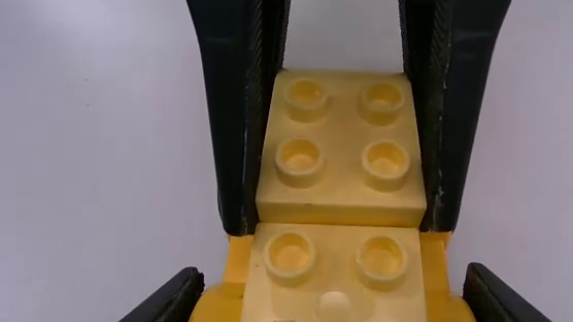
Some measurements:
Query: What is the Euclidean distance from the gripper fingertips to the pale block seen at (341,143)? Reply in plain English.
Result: Straight-line range from the fingertips to the pale block seen at (341,143): 37 millimeters.
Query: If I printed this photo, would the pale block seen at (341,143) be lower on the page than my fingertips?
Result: No.
